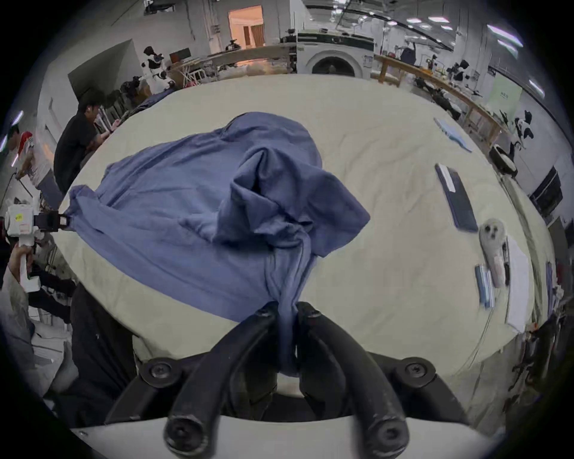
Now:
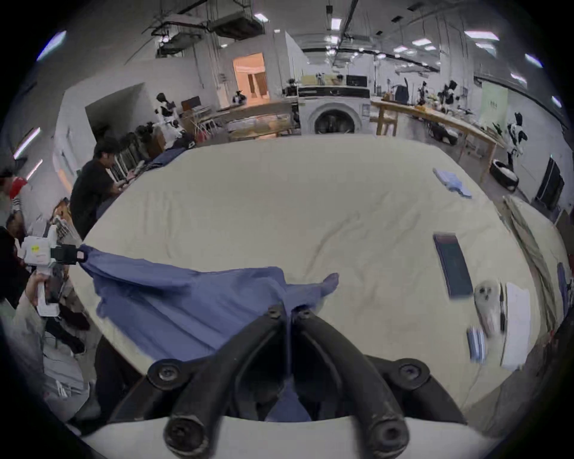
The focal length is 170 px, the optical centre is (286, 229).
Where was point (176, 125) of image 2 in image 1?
[163, 77]
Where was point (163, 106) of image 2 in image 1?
[151, 58]
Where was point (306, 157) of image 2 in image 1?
[301, 88]
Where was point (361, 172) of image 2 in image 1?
[359, 104]
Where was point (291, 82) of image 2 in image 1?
[291, 32]
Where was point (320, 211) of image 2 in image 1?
[314, 126]
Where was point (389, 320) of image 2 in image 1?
[394, 234]
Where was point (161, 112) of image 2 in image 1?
[148, 65]
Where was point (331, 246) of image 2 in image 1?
[325, 154]
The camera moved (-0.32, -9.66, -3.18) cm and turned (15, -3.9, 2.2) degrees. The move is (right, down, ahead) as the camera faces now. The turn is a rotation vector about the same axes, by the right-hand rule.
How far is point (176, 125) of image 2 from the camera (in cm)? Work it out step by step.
In image 1: (163, 77)
Lens distortion: too large to triangulate
Estimated depth ≈ 279.1 cm
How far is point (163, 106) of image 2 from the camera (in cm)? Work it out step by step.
In image 1: (151, 58)
Lens distortion: too large to triangulate
Estimated depth ≈ 231.3 cm
